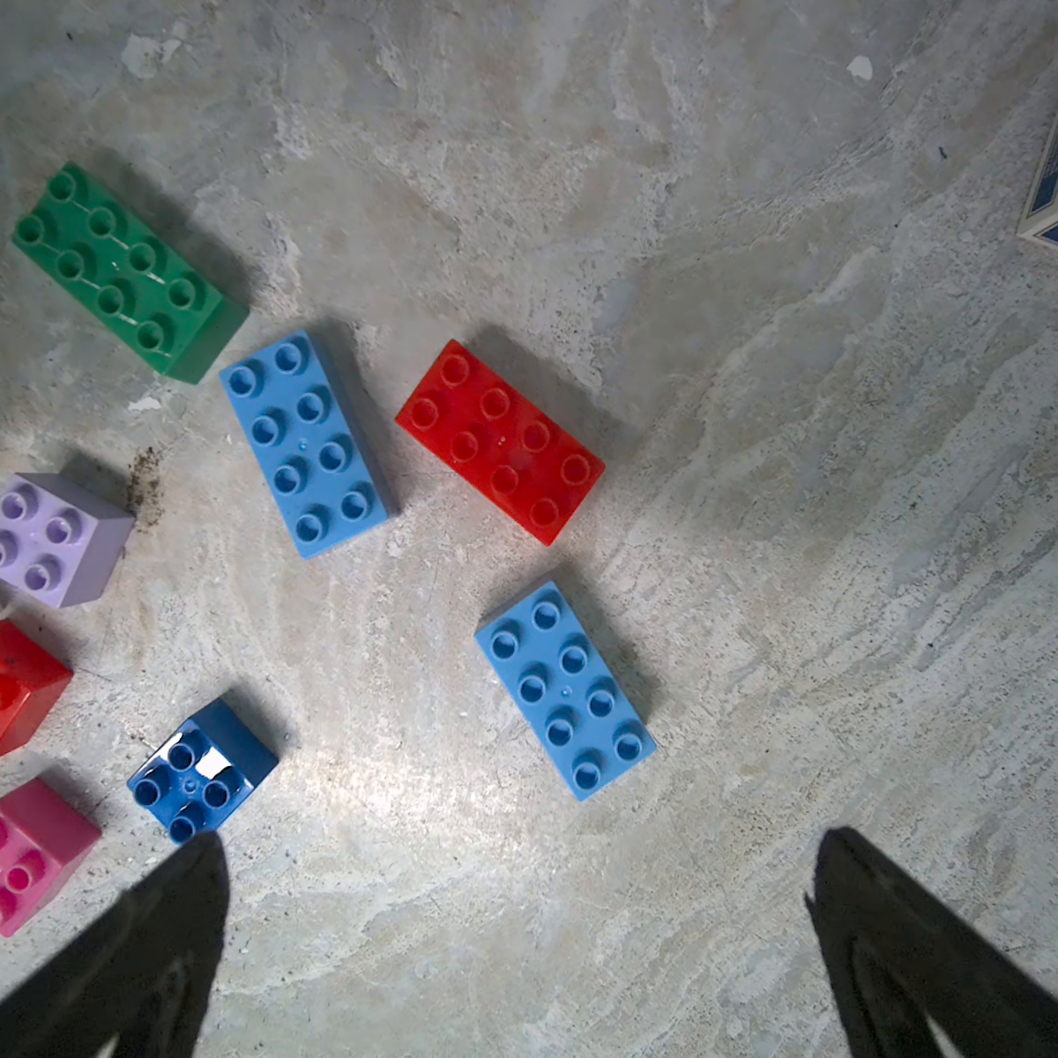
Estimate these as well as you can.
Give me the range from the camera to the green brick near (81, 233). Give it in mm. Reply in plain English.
I'd estimate 188 mm.
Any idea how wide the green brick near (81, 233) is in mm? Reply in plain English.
Close to 30 mm.
